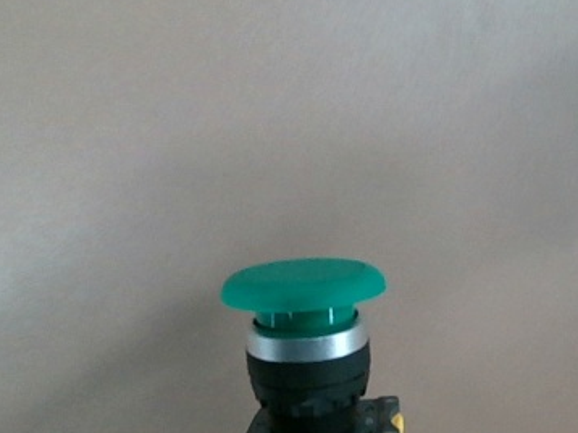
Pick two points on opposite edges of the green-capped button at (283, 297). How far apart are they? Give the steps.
Physical size ~ 3.4 cm
Opposite edges: (221, 297), (375, 297)
Size in pixels = 375 - 221 = 154 px
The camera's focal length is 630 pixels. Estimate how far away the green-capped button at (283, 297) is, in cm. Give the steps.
Distance = focal length * physical size / size in pixels = 630 * 3.4 / 154 = 13.9 cm
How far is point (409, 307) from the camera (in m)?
0.316
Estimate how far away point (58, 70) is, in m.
0.285
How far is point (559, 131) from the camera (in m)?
0.296
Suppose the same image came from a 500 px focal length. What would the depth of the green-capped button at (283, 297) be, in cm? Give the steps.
Distance = focal length * physical size / size in pixels = 500 * 3.4 / 154 = 11.0 cm
